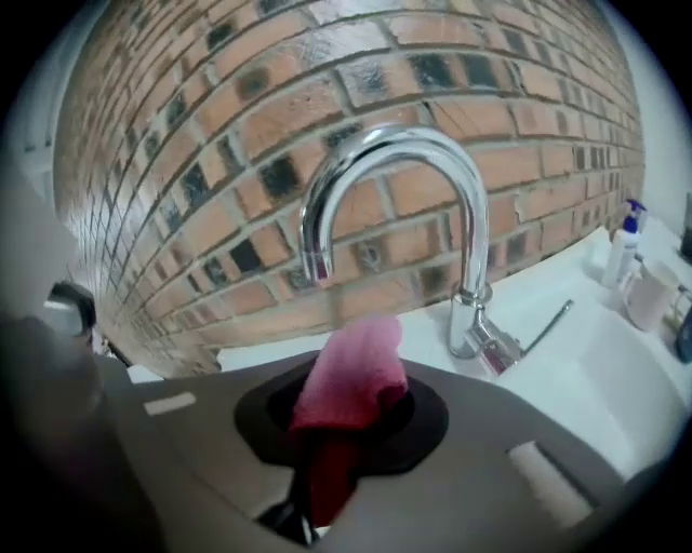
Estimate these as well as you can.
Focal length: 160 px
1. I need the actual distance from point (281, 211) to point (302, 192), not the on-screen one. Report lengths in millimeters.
32 mm
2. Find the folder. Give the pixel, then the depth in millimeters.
The camera can't see the folder from here.
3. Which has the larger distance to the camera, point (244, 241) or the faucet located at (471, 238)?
point (244, 241)
